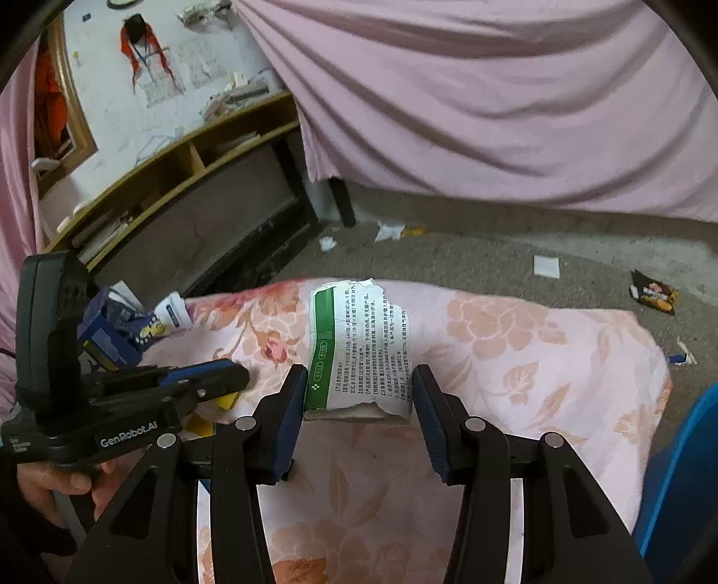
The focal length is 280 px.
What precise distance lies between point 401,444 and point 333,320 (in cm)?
7.4

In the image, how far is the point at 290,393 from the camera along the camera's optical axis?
9.4 centimetres

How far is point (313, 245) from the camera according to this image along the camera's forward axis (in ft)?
4.22

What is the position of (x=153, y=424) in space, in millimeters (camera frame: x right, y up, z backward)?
(-92, -57, -90)

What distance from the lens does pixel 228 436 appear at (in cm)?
6.7

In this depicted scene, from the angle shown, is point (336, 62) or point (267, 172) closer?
point (336, 62)

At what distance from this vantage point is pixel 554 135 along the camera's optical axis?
1.615 ft

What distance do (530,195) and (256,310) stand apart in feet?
2.57

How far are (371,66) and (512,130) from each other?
1.518 ft

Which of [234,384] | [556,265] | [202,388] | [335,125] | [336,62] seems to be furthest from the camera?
[335,125]

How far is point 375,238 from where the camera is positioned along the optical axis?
46.19 inches

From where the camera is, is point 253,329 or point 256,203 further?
point 256,203

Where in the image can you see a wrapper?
[653,292]

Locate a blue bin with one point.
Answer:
(682, 472)

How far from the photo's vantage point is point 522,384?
0.12 meters

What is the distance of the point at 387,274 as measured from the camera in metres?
0.99

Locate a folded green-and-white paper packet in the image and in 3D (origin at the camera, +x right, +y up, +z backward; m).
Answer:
(359,342), at (0.002, -0.020, -0.128)

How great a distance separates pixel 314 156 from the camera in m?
0.98

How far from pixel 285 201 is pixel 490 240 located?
1.02 meters

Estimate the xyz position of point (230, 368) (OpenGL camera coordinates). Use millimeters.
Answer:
(-84, -46, -167)
